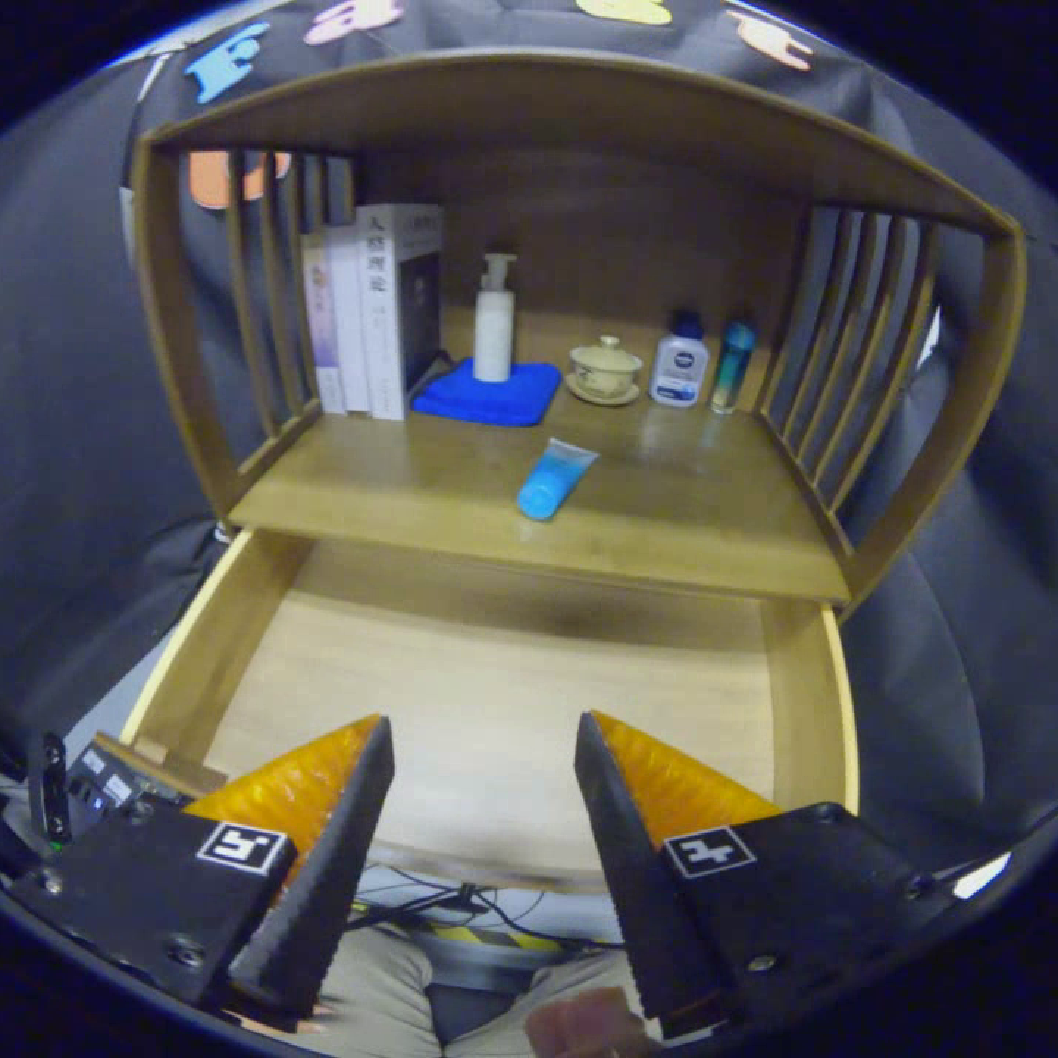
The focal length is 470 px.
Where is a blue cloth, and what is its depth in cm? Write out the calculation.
Location: (507, 401)
Edge pixels: (424, 388), (553, 396)
Size in the image = sqrt((553 - 424)**2 + (396 - 388)**2) = 129 px
True size ~ 14.4 cm
Distance = focal length * true size / size in the image = 470 * 14.4 / 129 = 52.5 cm
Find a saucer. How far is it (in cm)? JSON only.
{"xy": [612, 401], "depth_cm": 51.5}
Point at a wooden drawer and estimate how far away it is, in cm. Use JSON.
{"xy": [338, 629], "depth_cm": 41.9}
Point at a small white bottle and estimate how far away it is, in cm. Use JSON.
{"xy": [678, 379], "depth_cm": 51.1}
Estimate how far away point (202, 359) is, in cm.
27.8
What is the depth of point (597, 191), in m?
0.370
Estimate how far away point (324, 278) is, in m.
0.367
